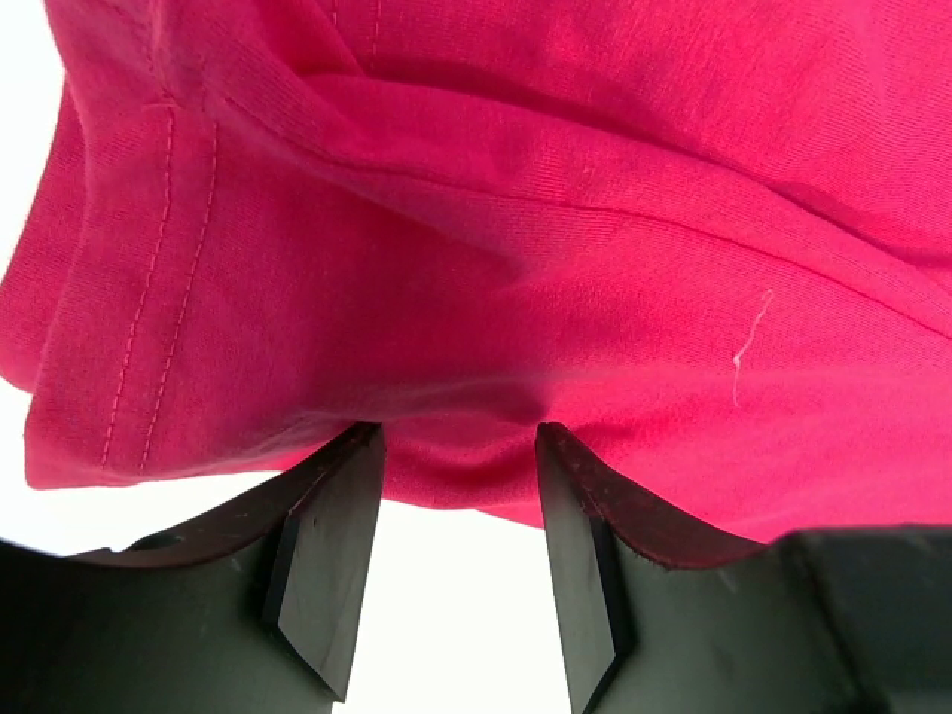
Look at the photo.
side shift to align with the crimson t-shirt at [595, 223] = Right by 0.026 metres.
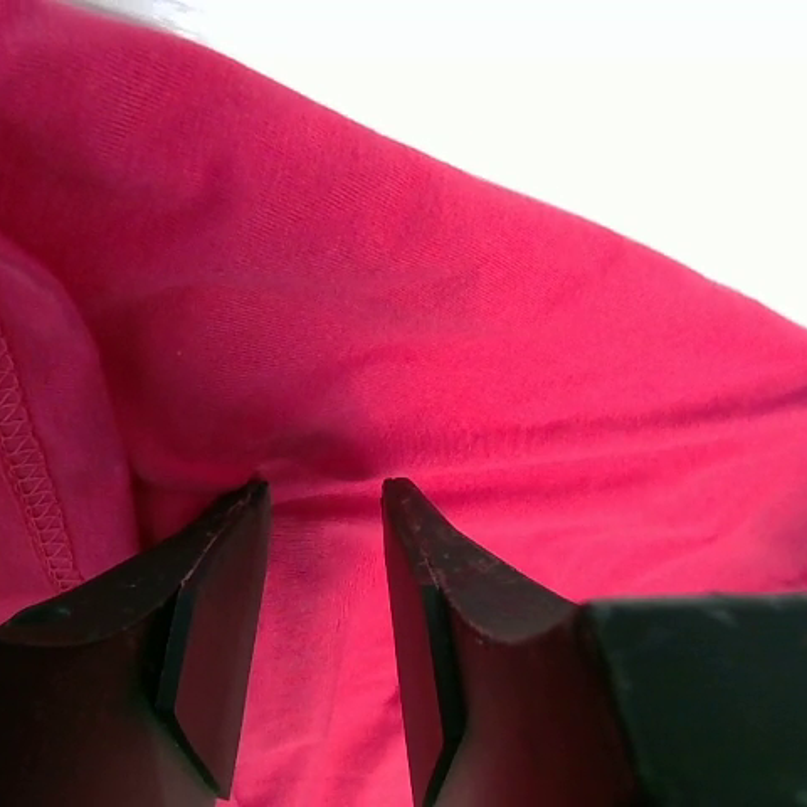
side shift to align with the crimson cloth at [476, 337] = Right by 0.035 metres.
